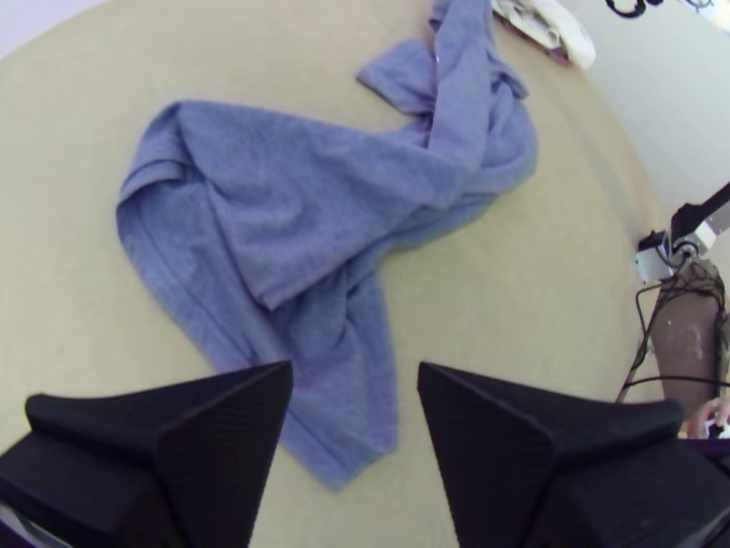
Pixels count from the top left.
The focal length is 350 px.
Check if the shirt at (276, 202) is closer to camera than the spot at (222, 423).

Nope

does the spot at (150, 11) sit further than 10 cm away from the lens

Yep

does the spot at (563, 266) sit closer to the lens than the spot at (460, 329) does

Nope

